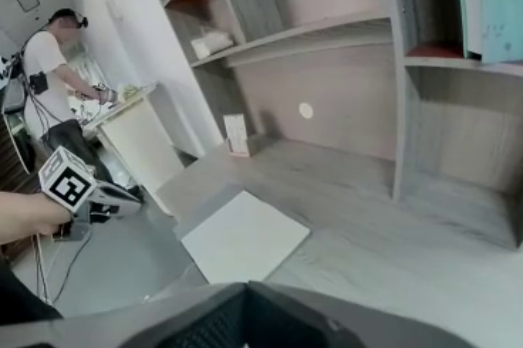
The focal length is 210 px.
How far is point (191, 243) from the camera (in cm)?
49.4
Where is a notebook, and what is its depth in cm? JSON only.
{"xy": [245, 233], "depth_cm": 46.2}
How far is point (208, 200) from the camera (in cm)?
61.2
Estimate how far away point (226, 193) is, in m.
0.610
